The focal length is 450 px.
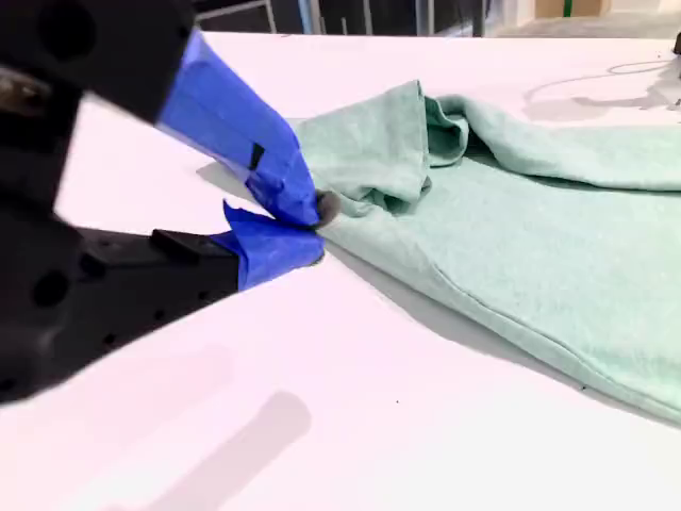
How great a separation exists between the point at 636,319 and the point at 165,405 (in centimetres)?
18.3

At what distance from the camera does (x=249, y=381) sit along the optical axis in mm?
178

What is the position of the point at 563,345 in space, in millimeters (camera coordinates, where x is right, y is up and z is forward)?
(73, -40, 171)

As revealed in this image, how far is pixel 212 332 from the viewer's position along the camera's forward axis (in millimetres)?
204

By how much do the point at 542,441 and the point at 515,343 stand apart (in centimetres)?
4.0

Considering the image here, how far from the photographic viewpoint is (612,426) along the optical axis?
0.148m

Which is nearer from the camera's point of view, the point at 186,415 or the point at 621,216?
the point at 186,415

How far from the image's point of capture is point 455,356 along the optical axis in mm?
178

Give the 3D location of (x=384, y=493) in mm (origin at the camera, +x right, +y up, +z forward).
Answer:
(6, -80, 137)

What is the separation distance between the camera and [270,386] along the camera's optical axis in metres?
0.174

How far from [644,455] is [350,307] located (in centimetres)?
11.8

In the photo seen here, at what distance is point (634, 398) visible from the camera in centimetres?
15.5

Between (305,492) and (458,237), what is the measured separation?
0.146 m

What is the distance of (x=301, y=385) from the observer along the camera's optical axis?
173 millimetres

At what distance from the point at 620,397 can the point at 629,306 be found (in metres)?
0.047

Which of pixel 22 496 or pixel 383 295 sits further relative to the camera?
pixel 383 295

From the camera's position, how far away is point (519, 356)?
0.175 meters

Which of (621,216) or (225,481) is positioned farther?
(621,216)

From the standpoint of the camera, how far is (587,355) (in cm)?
16.9

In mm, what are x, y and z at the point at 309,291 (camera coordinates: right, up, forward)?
(-27, -24, 220)

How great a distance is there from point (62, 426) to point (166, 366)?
0.127ft
